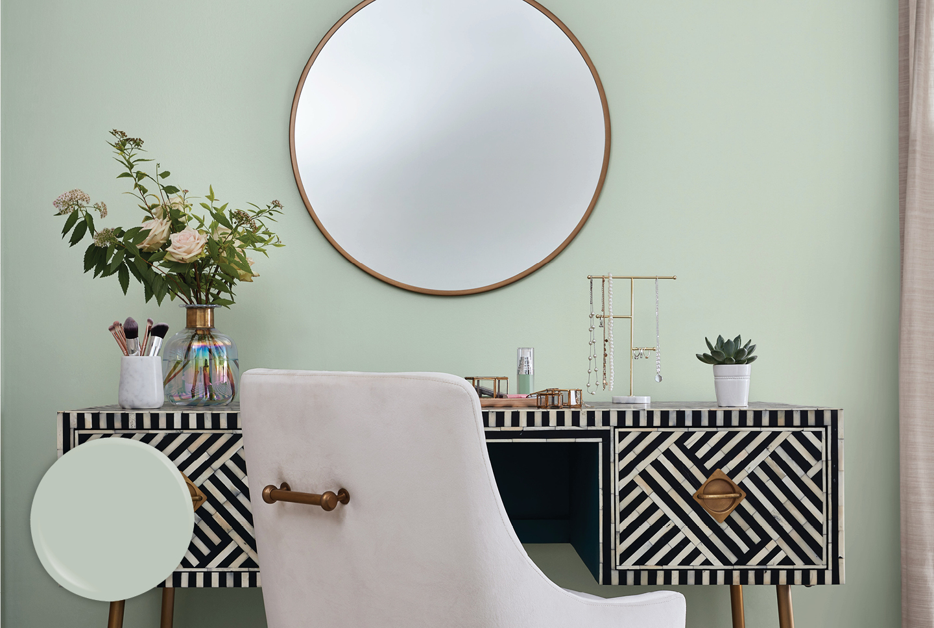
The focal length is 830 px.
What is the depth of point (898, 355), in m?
1.724
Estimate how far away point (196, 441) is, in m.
1.398
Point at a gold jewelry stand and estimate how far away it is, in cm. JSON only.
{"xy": [620, 316], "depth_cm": 158.9}
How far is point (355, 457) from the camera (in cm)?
97.7
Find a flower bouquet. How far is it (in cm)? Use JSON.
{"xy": [170, 236], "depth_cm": 149.1}
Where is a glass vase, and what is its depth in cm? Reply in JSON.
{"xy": [200, 362], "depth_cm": 149.1}
